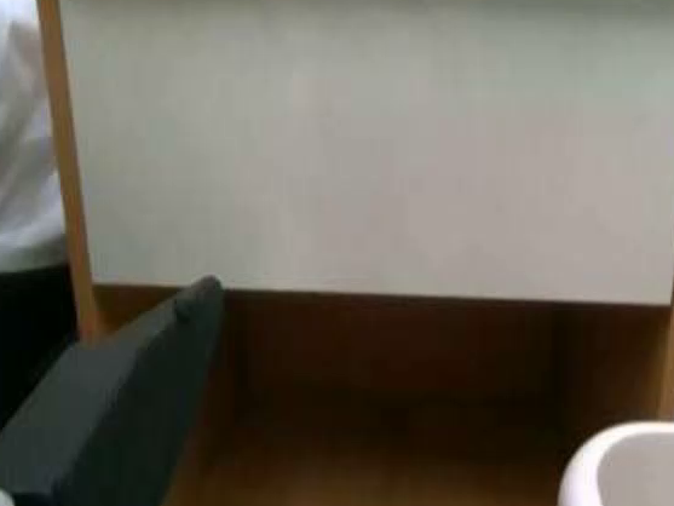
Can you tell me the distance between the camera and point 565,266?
34.7cm

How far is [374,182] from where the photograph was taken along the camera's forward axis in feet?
1.147

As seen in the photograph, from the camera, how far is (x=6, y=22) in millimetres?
413

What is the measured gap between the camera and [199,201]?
37.0 centimetres

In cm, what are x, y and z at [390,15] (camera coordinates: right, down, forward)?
(3.0, -9.7, 32.2)

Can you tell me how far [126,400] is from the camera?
0.091 m

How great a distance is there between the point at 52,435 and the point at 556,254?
1.028 ft

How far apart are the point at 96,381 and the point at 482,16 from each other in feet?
0.898

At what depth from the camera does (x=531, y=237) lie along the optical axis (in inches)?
13.58

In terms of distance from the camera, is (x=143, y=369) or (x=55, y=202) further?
(x=55, y=202)

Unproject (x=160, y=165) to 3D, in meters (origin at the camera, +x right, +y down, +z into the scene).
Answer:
(-0.103, -0.039, 0.367)

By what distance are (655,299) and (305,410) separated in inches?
16.89

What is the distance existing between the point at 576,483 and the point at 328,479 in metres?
0.402

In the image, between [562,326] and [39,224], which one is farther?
[562,326]

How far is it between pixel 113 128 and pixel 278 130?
0.323 ft

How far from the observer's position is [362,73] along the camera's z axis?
33.3 cm

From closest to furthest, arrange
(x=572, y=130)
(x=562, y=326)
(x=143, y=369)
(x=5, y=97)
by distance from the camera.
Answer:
(x=143, y=369)
(x=572, y=130)
(x=5, y=97)
(x=562, y=326)

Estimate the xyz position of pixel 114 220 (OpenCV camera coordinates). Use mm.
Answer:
(-135, -14, 382)

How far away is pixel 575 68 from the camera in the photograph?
12.43 inches

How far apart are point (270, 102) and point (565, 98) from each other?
0.167 meters

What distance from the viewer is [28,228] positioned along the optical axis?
16.81 inches

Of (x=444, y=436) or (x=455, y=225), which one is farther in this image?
(x=444, y=436)

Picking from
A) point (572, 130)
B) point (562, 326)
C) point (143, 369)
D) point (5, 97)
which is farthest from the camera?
point (562, 326)
